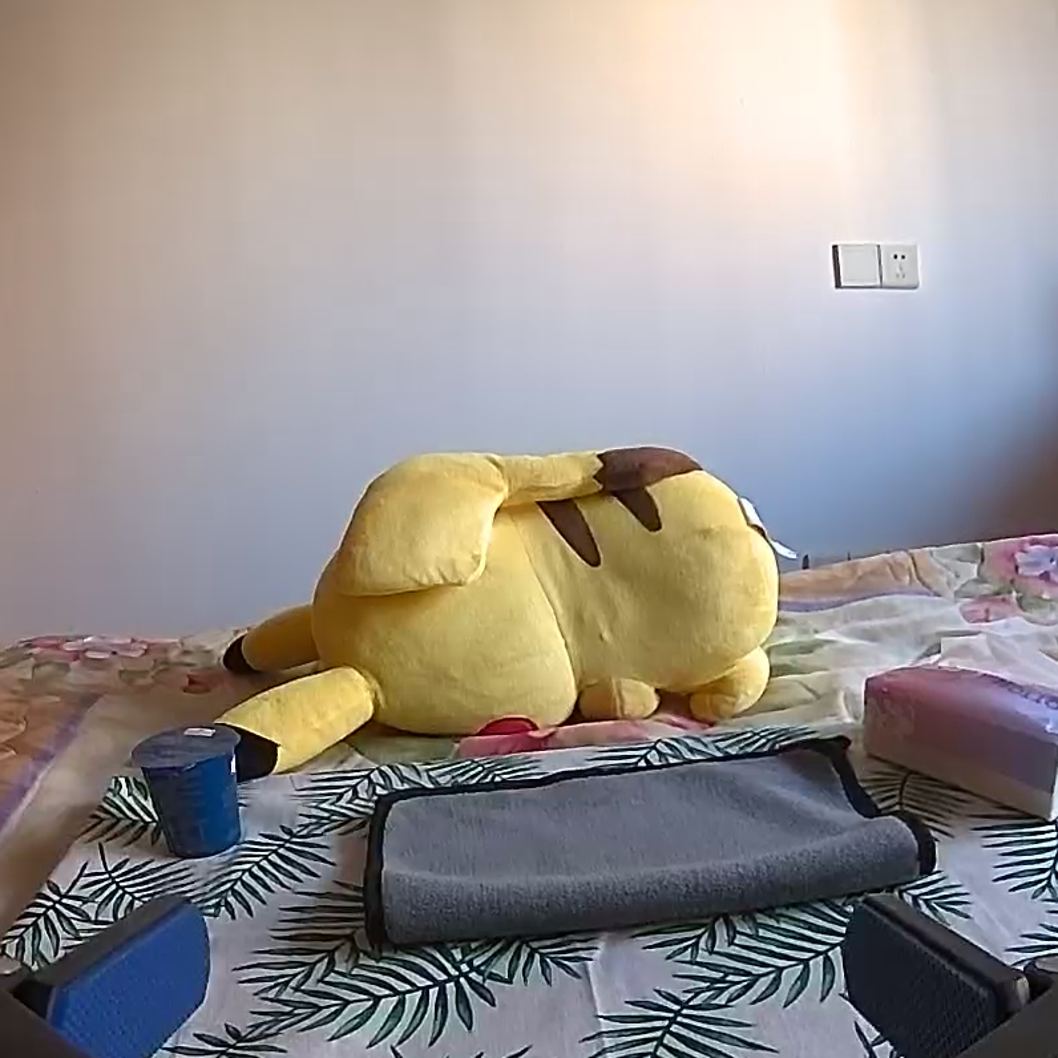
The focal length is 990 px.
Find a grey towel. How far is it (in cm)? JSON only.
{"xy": [593, 848], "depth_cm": 53.0}
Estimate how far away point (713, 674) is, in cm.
79.1
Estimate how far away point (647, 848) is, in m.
0.525
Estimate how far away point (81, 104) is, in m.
1.465
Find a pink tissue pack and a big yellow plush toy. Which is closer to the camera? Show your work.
Pink tissue pack: at (1029, 747), depth ≈ 52.5 cm
Big yellow plush toy: at (586, 585), depth ≈ 76.9 cm
Depths: 52.5 < 76.9
Closer: pink tissue pack
